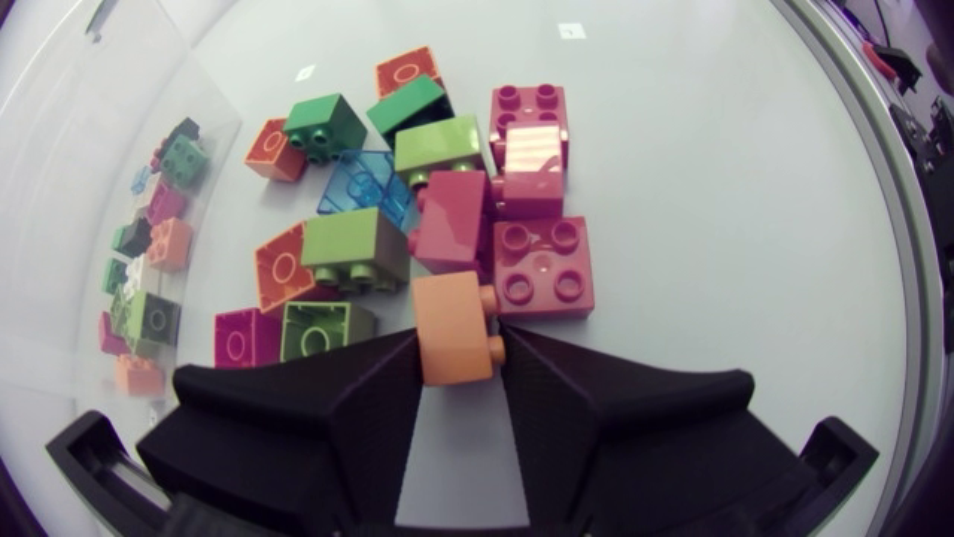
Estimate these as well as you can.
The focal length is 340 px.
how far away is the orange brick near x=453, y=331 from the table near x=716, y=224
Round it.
4 in.

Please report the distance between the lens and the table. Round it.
4 in.

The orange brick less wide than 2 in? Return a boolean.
True

